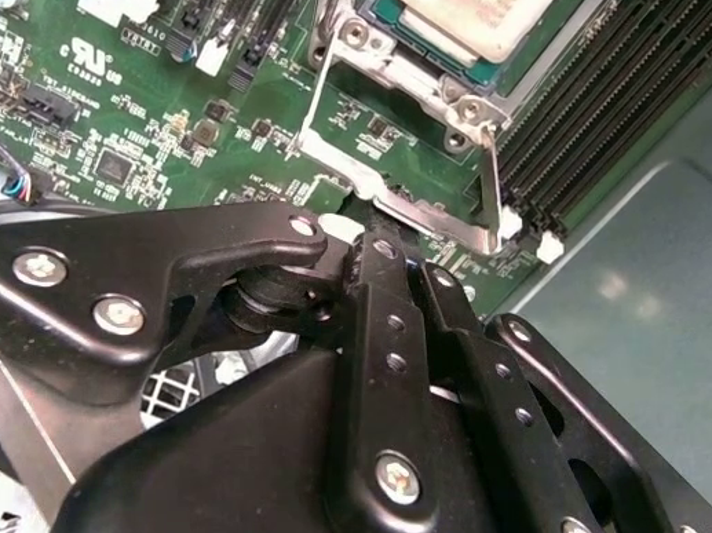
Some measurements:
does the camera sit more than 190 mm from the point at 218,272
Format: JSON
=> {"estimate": false}
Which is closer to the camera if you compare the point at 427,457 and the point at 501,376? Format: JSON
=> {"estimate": "point at 427,457"}
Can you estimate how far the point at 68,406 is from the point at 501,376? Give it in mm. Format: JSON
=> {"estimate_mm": 66}
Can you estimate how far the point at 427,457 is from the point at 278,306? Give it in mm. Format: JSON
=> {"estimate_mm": 54}
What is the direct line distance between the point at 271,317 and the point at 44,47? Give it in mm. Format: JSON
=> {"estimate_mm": 130}
